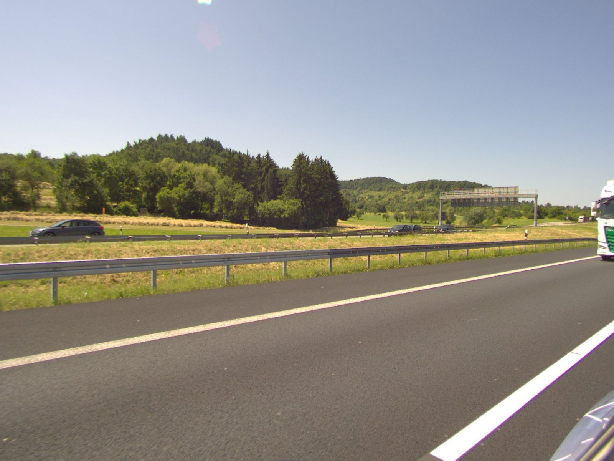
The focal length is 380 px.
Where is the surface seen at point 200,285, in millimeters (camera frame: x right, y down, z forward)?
(-2622, 1312, 9318)

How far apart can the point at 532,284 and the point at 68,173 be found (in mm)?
69355

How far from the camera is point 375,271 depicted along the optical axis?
42.3 ft

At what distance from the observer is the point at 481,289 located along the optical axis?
30.2 feet

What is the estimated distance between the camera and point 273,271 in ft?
41.4

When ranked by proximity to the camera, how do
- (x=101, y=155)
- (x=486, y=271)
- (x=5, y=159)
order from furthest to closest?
(x=101, y=155), (x=5, y=159), (x=486, y=271)

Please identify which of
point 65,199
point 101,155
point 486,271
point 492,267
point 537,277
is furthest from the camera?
point 101,155

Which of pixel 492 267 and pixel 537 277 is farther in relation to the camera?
pixel 492 267

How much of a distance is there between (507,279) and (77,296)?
11.1 metres

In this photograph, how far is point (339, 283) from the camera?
10.1 m

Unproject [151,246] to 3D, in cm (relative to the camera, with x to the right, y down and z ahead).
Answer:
(-546, 53, 1310)

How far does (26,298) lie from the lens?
7.68m

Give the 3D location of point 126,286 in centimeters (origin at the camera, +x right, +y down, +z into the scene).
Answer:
(-430, 128, 888)

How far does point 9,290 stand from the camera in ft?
27.8

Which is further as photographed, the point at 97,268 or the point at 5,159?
the point at 5,159

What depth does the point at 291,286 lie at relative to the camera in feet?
31.0

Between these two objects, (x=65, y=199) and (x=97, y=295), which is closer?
(x=97, y=295)

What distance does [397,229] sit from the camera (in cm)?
4340

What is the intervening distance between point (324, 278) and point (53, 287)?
656cm

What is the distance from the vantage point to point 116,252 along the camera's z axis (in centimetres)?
1204

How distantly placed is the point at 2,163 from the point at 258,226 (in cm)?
3954

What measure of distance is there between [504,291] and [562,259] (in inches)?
459

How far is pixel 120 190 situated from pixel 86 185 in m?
11.4
